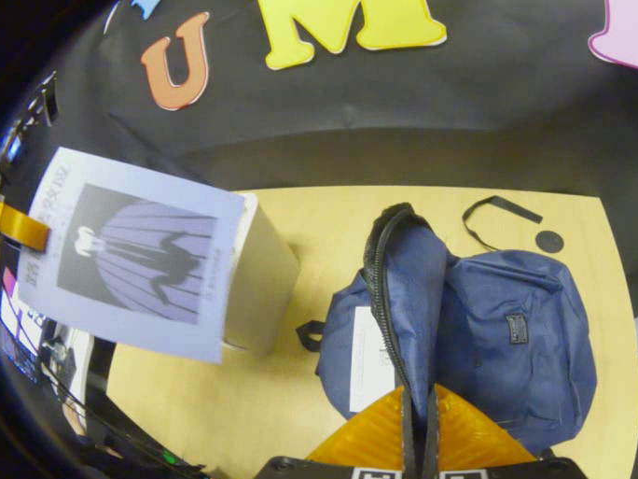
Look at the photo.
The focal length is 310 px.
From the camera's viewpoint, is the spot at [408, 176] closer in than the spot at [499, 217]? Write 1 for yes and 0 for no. 0
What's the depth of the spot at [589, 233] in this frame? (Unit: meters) roughly 0.397 meters
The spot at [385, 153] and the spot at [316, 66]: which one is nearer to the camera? the spot at [316, 66]
